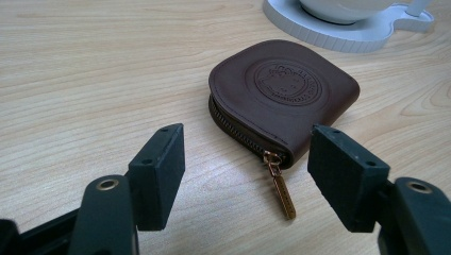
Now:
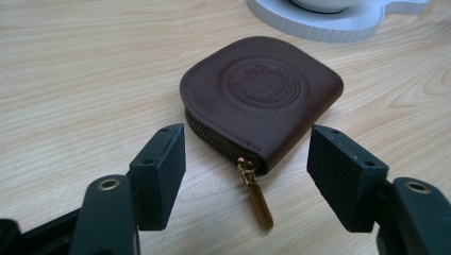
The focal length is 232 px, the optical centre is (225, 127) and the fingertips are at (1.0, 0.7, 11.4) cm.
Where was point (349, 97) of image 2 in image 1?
[362, 103]
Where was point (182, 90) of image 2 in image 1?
[211, 84]
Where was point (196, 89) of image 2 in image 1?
[224, 84]
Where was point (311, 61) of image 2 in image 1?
[330, 66]
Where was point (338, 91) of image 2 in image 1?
[355, 96]
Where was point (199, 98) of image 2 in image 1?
[227, 92]
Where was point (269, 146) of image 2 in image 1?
[295, 140]
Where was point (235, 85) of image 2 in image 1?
[261, 83]
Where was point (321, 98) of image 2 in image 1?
[341, 100]
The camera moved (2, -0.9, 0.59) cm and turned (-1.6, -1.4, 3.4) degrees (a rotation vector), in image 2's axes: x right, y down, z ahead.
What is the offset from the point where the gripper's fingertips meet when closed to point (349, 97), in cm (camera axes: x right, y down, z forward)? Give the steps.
In image 1: (362, 103)
Lens distortion: small
Without the rotation = (362, 103) rotated by (1.6, 1.4, -3.4) degrees = (368, 88)
Parallax in x = 368 - 349 = 19 px
Pixels from centre = 368 - 225 = 143 px
Depth = (focal length × move right - pixels from centre × move ahead) / parallax = (232 × 2 - 143 × 0.59) / 19 = (464 - 84.37) / 19 = 379.63 / 19 = 20.0 cm
Right of the camera ≈ 10.8 cm
Down from the camera ≈ -2.7 cm
Offset = (right, down, depth) - fingertips = (10.8, -2.7, 20.0) - (1.0, 0.7, 11.4) = (9.8, -3.4, 8.6) cm
Would closing now pinch that exact spot? no
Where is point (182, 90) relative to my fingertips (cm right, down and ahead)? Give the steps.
In image 1: (211, 84)
Lens distortion: small
Without the rotation = (211, 84) rotated by (1.6, 1.4, -3.4) degrees = (214, 78)
Parallax in x = 214 - 182 = 32 px
Pixels from centre = 214 - 225 = -11 px
Depth = (focal length × move right - pixels from centre × move ahead) / parallax = (232 × 2 - (-11) × 0.59) / 32 = (464 - (-6.49)) / 32 = 470.49 / 32 = 14.7 cm
Right of the camera = (x - centre x) × depth / focal length = (182 - 225) × 14.7 / 232 = -2.7 cm
Down from the camera = (y - centre y) × depth / focal length = (90 - 127) × 14.7 / 232 = -2.3 cm
Offset = (right, down, depth) - fingertips = (-2.7, -2.3, 14.7) - (1.0, 0.7, 11.4) = (-3.7, -3.0, 3.3) cm
Would closing now pinch that exact spot? no
